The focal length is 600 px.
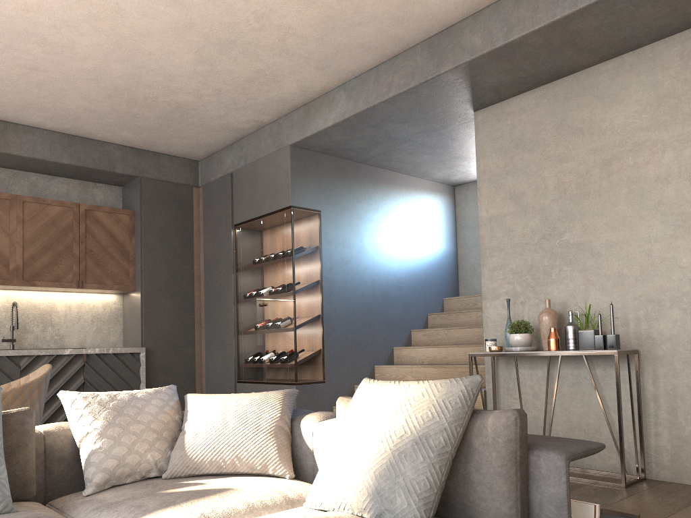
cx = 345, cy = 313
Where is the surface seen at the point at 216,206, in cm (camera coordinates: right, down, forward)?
(-138, -115, 640)

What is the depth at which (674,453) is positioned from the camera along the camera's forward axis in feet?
11.9

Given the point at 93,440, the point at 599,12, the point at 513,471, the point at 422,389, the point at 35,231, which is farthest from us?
the point at 35,231

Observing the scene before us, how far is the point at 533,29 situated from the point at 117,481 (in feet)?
11.0

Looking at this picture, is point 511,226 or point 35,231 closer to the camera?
point 511,226

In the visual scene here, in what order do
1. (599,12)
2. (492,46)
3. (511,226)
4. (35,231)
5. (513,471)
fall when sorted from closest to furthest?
(513,471), (599,12), (492,46), (511,226), (35,231)

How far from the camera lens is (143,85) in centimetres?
483

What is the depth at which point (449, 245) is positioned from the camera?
271 inches

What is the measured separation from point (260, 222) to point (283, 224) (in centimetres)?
39

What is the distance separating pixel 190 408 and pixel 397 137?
3587 millimetres

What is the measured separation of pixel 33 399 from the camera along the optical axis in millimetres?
3459

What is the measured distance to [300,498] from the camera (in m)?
2.13

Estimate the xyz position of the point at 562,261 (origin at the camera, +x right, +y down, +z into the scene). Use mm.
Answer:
(1536, -370, 4218)

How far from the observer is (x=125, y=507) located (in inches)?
77.8

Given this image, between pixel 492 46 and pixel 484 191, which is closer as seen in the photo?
pixel 492 46

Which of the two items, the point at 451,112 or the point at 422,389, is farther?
the point at 451,112

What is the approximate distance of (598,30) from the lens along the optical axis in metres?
3.61

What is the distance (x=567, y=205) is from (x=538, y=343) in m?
1.01

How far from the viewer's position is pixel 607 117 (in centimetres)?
399

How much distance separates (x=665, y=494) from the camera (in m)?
3.38

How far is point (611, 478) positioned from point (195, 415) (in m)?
2.74

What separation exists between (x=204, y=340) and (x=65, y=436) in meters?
4.19

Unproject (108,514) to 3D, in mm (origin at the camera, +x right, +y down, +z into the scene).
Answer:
(-772, 656, 1940)
